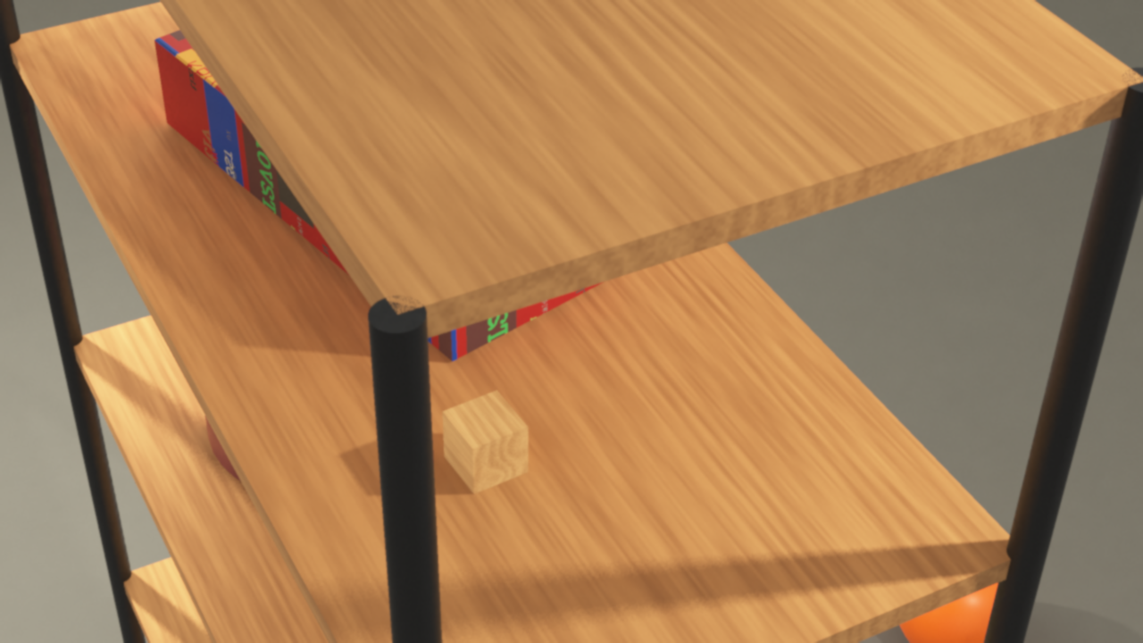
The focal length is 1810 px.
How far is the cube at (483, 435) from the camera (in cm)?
56.2
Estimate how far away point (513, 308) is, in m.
0.384
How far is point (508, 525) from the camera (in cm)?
55.4
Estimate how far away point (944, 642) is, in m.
1.127
